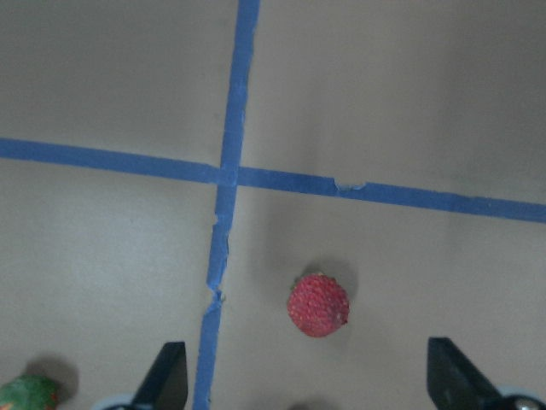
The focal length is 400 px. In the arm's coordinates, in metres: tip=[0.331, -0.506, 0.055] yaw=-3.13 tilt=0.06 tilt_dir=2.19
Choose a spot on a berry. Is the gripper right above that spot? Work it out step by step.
Berry: pixel (317, 305)
Spot straight below the gripper: (298, 318)
Offset right in the image ≈ 0.009 m
Offset up in the image ≈ 0.008 m
Image right, in the arm's axes = (cos(yaw), sin(yaw)) = (cos(-3.13), sin(-3.13)) = (-1.000, -0.012)
Image up, in the arm's axes = (-sin(yaw), cos(yaw)) = (0.012, -1.000)
Move = offset right · image right + offset up · image up = 0.009 · (-1.000, -0.012) + 0.008 · (0.012, -1.000) = (-0.009, -0.008) m
Target = tip + move = (0.331, -0.506) + (-0.009, -0.008) = (0.322, -0.514) m
Distance to move = √((-0.009)² + (-0.008)²) = 0.012 m
Lined up (within 0.02 m)? 0.012 < 0.02, so yes
